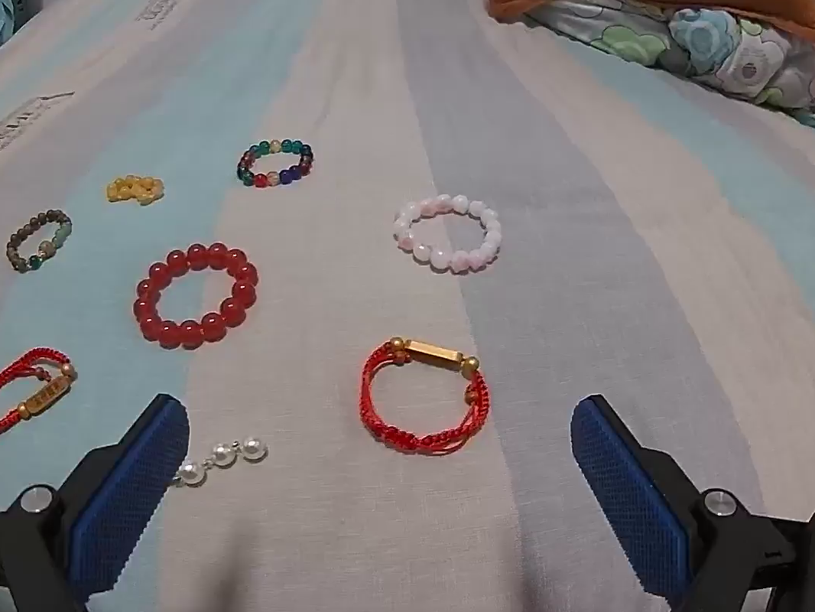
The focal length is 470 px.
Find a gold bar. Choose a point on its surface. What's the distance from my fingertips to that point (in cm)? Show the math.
Where the fingertips would meet: pixel (388, 400), depth ~ 12.9 cm
Gold bar: pixel (441, 357), depth ~ 22.6 cm
Forward = object depth - fingertip depth = 22.6 - 12.9 = 9.7 cm
Right of the fingertips ~ 2.6 cm
Down from the fingertips ~ 0.6 cm
Straight-line distance = sqrt(forward**2 + right**2 + down**2) = sqrt(9.7**2 + 2.6**2 + 0.6**2) = 10.1 cm
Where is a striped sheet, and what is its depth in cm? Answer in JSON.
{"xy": [768, 298], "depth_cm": 26.5}
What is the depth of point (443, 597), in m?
0.148
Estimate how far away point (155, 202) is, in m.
0.324
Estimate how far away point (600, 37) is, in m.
0.735
